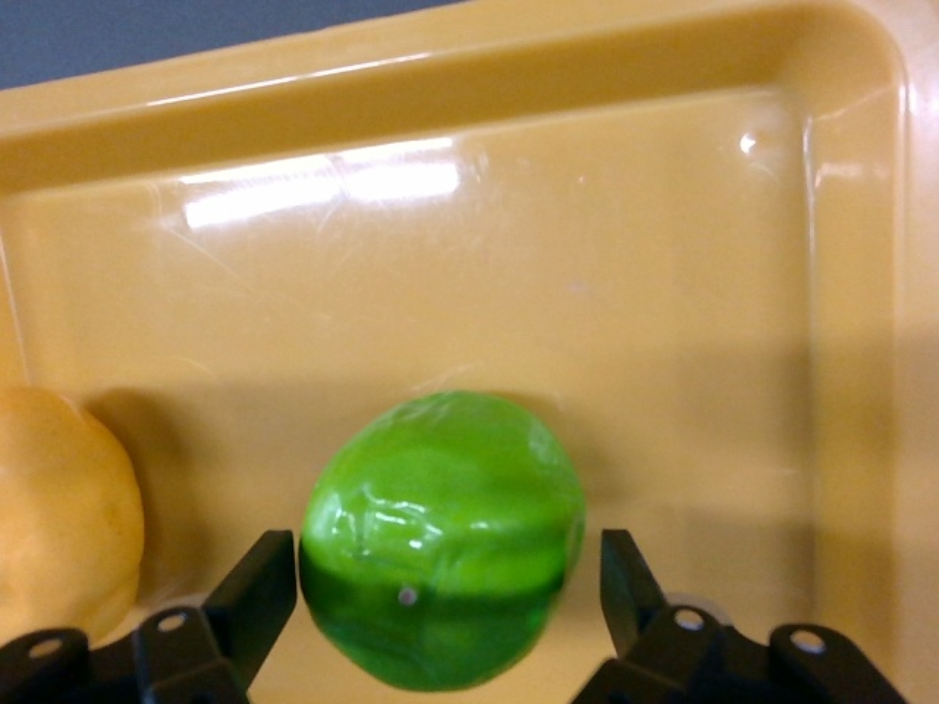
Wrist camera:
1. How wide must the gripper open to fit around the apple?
6.3 cm
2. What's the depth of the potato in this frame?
16.5 cm
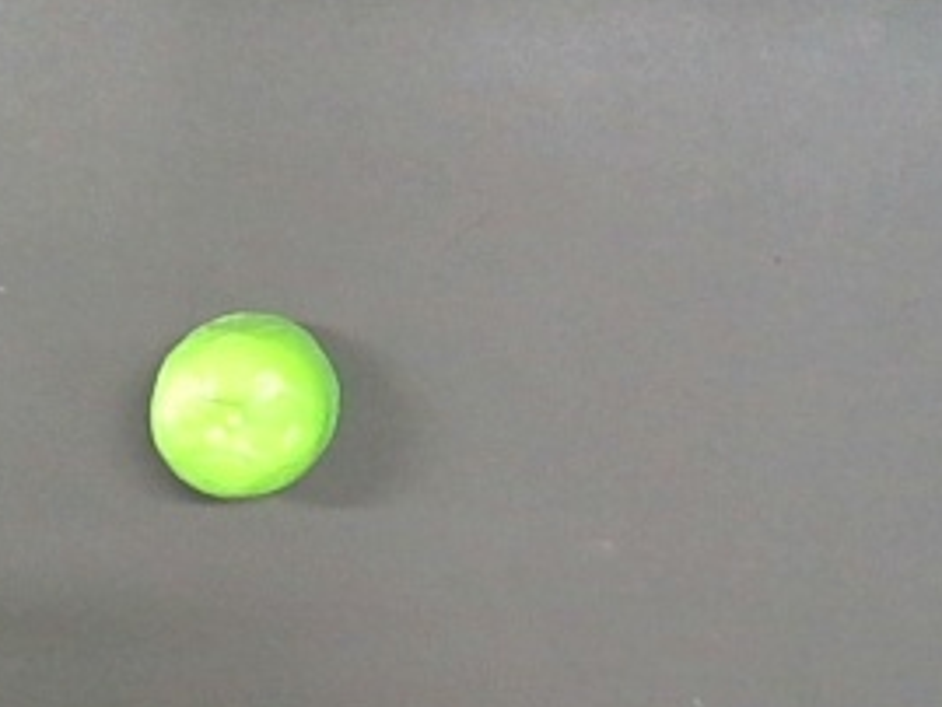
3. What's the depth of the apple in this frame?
53.0 cm
